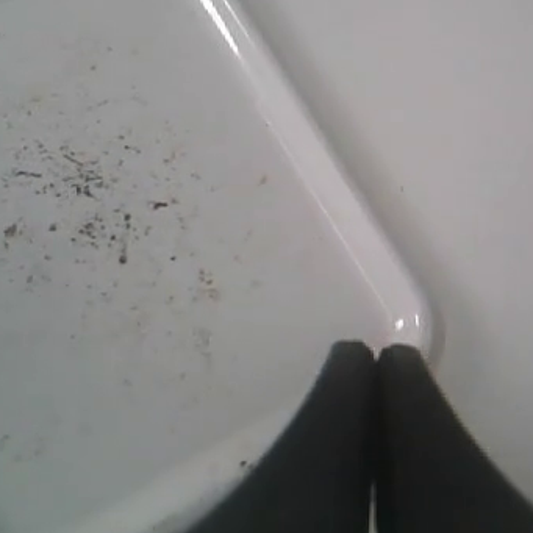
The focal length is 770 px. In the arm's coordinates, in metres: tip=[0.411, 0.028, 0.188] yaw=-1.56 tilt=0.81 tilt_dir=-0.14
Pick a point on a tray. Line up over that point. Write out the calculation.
Tray: at (268, 125)
Where the gripper would land: (286, 499)
Error right in the picture ≈ -0.017 m
Error up in the picture ≈ 0.156 m
Picture right, in the arm's axes = (cos(yaw), sin(yaw)) = (cos(-1.56), sin(-1.56)) = (0.011, -1.000)
Picture up, in the arm's axes = (-sin(yaw), cos(yaw)) = (1.000, 0.011)
Move = error right × picture right + error up × picture up = -0.017 × (0.011, -1.000) + 0.156 × (1.000, 0.011) = (0.156, 0.019) m
Target = tip + move = (0.411, 0.028) + (0.156, 0.019) = (0.567, 0.047) m
Distance to move = √(0.156² + 0.019²) = 0.157 m
Lined up already (within 0.02 m)? 0.157 ≥ 0.02, so no
